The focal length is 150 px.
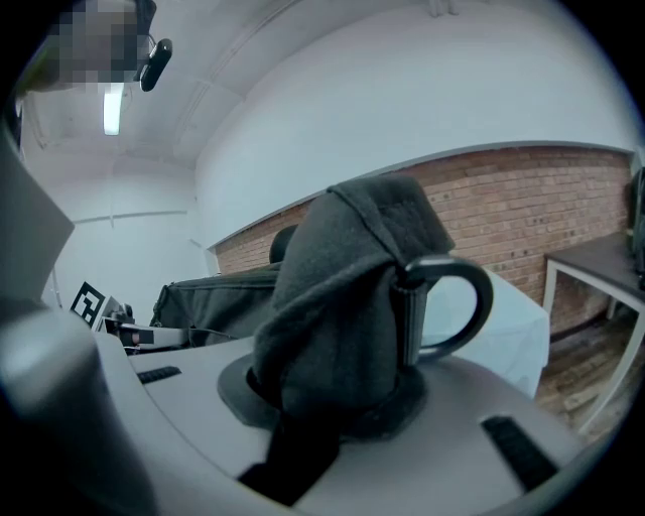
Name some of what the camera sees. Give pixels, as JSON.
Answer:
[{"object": "black plastic ring", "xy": [454, 303]}]

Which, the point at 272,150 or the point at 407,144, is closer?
the point at 407,144

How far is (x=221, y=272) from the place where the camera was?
2.155 metres

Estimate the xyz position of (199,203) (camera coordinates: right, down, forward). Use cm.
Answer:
(-196.5, -82.7, 191.8)

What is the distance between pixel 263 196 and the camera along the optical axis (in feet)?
3.934

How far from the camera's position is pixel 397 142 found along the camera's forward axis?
661 millimetres

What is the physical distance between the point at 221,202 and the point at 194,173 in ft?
4.035

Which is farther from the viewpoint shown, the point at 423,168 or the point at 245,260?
the point at 245,260

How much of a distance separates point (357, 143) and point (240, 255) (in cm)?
172.5

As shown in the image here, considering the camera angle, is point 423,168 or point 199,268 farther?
point 199,268

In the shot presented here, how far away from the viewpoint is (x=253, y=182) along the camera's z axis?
4.042 ft

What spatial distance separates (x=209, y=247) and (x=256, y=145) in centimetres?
165.1

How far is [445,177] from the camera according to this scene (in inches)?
26.13

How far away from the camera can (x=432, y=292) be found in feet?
1.909

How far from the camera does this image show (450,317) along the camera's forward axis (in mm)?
386

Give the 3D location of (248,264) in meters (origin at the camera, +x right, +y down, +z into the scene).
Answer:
(-0.905, 0.106, 1.701)

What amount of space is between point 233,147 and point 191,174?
1.340m

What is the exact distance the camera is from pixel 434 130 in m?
0.548
